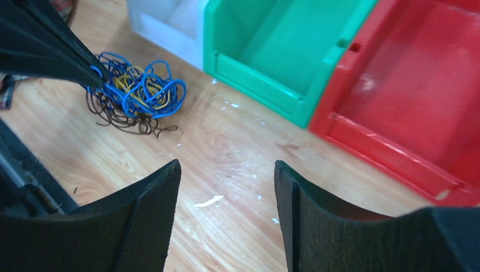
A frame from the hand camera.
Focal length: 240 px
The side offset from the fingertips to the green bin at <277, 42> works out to 49 millimeters to the right.
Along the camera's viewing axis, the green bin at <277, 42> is 266 millimeters out.
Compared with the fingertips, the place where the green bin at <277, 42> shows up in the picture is higher.
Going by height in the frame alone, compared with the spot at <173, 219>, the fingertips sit higher.
